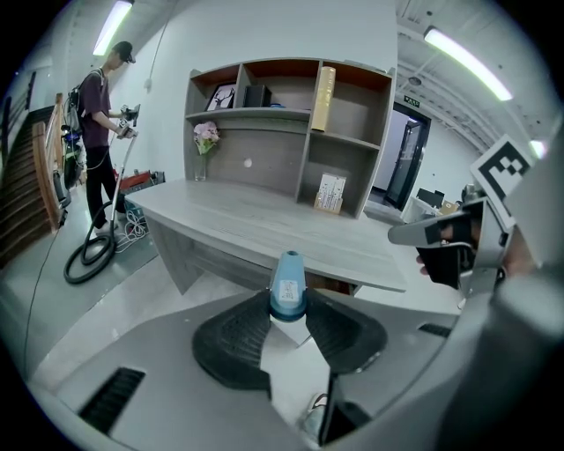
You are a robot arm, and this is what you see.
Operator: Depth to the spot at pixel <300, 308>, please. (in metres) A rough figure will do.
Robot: 0.10
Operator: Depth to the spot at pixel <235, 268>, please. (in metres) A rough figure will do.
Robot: 0.70
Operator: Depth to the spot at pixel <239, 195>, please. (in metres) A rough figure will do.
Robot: 0.50
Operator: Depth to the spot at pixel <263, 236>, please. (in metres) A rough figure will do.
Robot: 0.29
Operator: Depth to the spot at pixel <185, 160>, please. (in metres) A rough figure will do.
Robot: 0.56
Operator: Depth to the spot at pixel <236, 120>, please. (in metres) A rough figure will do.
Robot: 0.52
